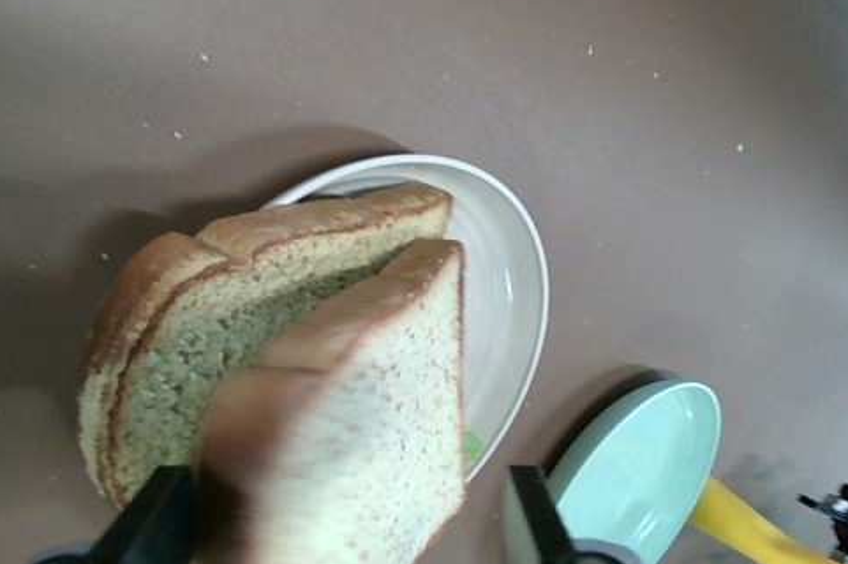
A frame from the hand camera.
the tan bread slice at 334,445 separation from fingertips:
1.7 centimetres
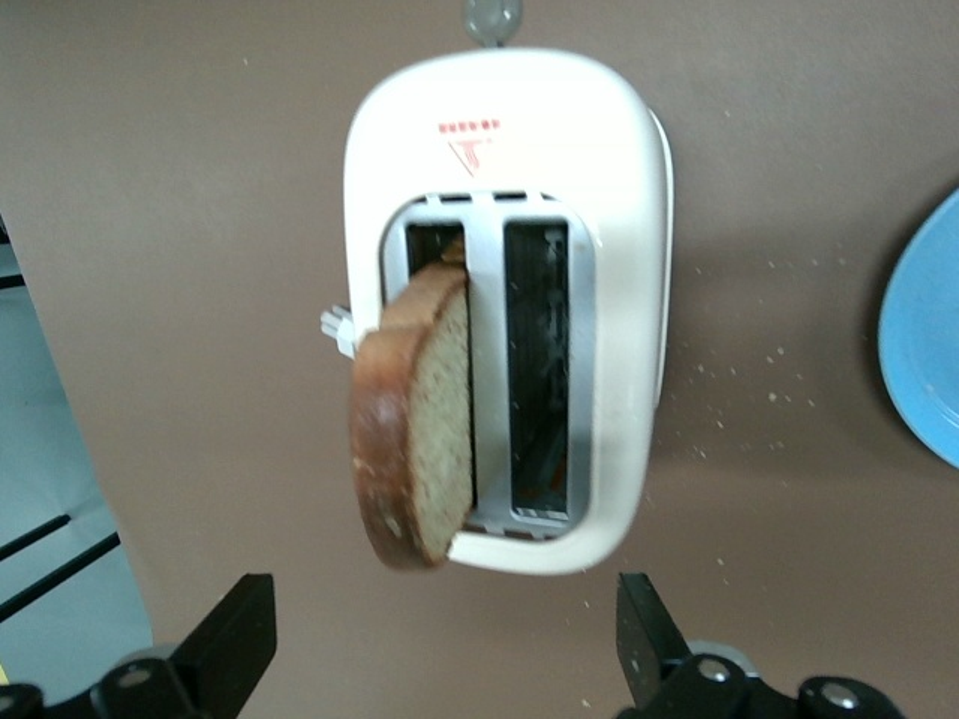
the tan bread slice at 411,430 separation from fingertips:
4.8 centimetres
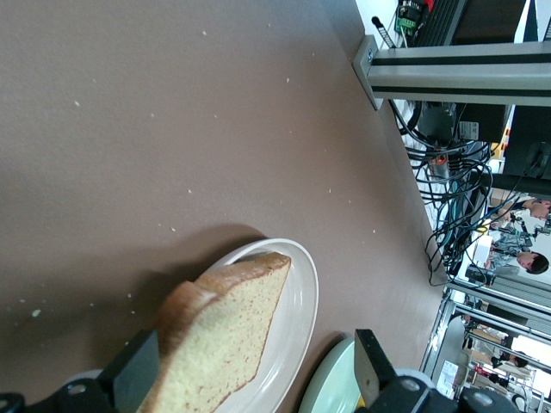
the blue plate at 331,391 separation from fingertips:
42.5 centimetres
